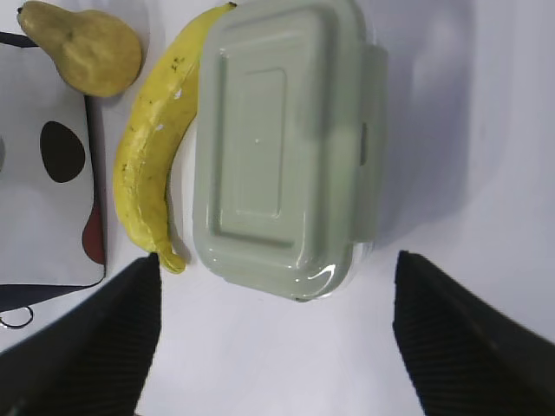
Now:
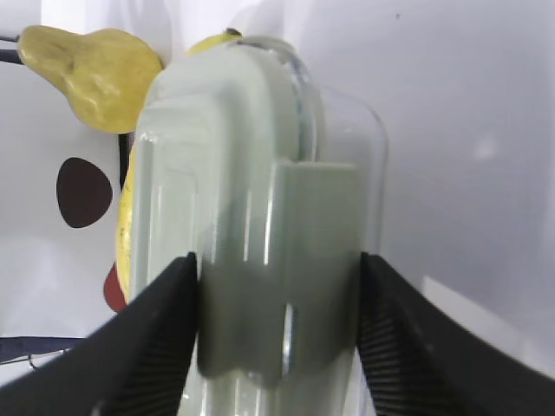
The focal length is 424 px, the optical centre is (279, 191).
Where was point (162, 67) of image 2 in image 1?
[140, 44]
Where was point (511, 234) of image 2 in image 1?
[420, 100]
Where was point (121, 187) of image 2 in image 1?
[91, 151]
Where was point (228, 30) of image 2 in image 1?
[229, 4]
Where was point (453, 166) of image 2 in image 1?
[388, 72]
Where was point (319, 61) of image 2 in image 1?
hidden
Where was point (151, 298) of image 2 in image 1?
on the gripper
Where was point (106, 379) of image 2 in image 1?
on the gripper
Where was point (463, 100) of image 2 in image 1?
[391, 36]
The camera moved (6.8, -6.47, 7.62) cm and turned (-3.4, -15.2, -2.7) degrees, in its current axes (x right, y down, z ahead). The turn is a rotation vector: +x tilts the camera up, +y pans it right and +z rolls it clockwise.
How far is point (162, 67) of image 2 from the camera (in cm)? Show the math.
Same point in image 1: (140, 44)
Lens distortion: small
Without the rotation = (140, 44) rotated by (3.4, 15.2, 2.7) degrees = (263, 19)
Parallax in x = 263 - 162 = 101 px
Pixels from centre = 263 - 279 = -16 px
Depth = (focal length * move right - pixels from centre * move ahead) / parallax = (424 * 6.8 - (-16) * 7.62) / 101 = (2883.2 - (-121.92)) / 101 = 3005.12 / 101 = 29.8 cm
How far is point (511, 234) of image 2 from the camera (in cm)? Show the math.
Same point in image 1: (420, 100)
Lens distortion: small
Without the rotation = (420, 100) rotated by (3.4, 15.2, 2.7) degrees = (570, 69)
Parallax in y = 69 - 234 = -165 px
Pixels from centre = 69 - 191 = -122 px
Depth = (focal length * move down - pixels from centre * move ahead) / parallax = (424 * (-6.47) - (-122) * 7.62) / (-165) = (-2743.28 - (-929.64)) / (-165) = -1813.64 / (-165) = 11.0 cm
